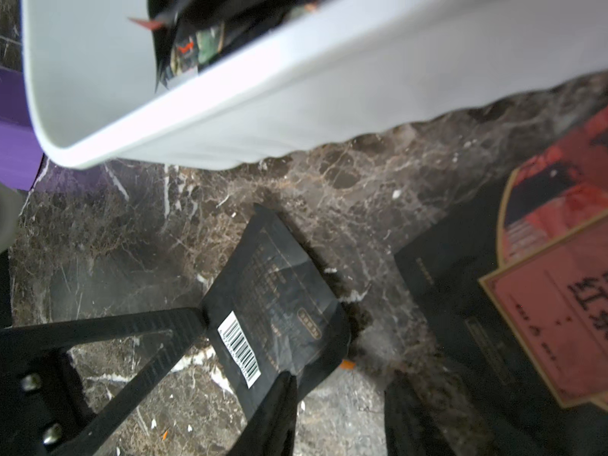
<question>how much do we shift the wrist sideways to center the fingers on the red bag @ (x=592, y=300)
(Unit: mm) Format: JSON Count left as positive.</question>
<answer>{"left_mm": -69}</answer>
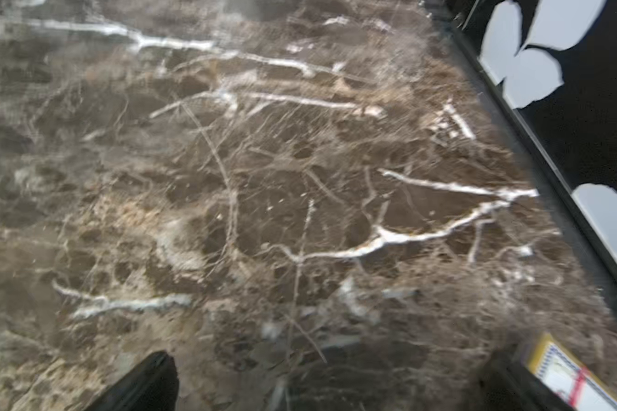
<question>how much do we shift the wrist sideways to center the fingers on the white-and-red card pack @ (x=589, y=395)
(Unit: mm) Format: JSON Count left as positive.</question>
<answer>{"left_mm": -112}</answer>
